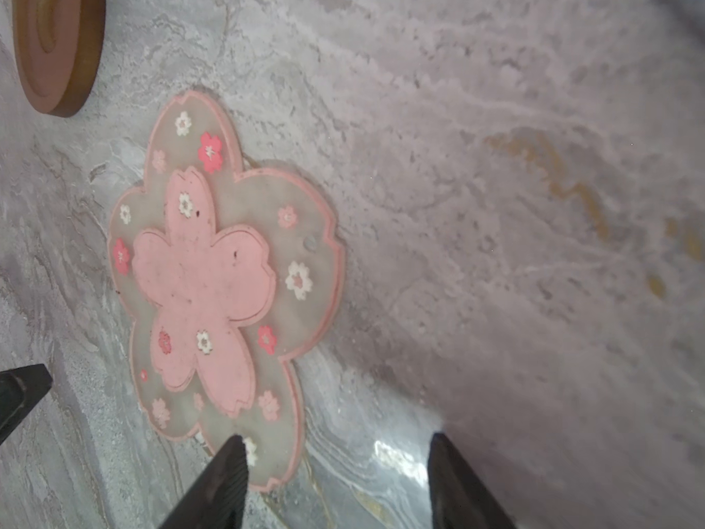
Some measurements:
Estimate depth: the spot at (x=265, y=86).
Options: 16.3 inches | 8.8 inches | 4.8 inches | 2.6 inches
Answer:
4.8 inches
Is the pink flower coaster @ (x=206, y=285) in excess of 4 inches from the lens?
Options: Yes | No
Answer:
Yes
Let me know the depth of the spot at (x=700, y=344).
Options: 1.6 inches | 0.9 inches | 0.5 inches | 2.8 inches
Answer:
2.8 inches
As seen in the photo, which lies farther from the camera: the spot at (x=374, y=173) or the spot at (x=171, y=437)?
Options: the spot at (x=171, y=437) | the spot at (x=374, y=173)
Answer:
the spot at (x=171, y=437)
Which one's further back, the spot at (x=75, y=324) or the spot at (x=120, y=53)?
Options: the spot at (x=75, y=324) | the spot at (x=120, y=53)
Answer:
the spot at (x=75, y=324)
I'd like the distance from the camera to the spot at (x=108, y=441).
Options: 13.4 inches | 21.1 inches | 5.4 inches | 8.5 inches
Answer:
8.5 inches
